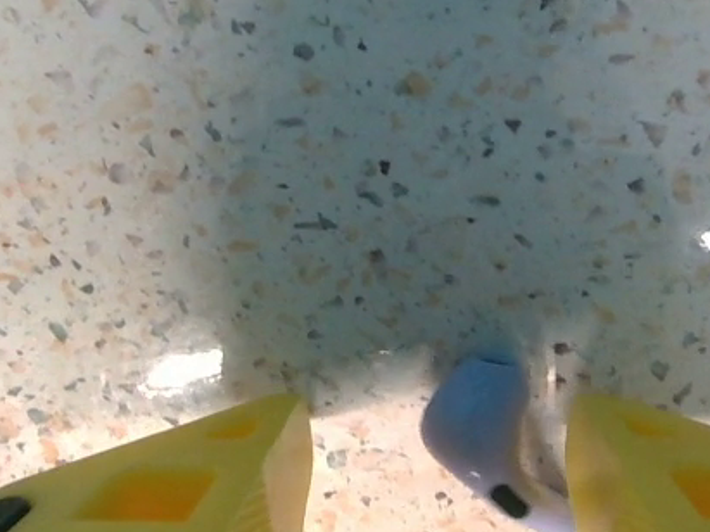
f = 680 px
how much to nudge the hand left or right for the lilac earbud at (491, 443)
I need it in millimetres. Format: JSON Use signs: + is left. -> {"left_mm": -7}
